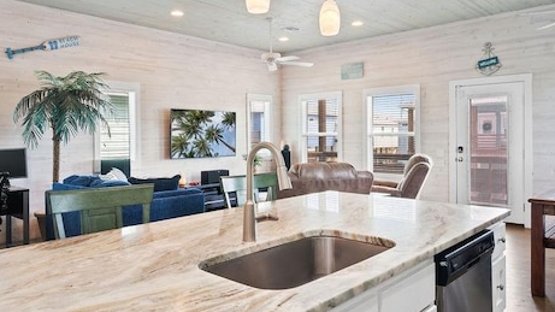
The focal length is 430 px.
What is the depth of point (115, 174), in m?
5.62
